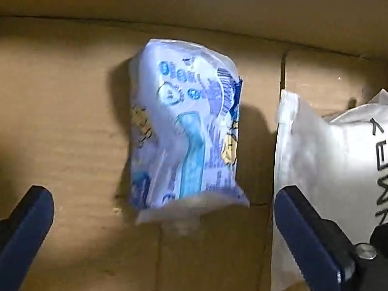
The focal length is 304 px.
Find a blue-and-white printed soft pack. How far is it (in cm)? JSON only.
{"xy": [186, 133], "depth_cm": 14.8}
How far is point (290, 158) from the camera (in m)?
0.160
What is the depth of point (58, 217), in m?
0.177
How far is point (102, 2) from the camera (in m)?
0.160
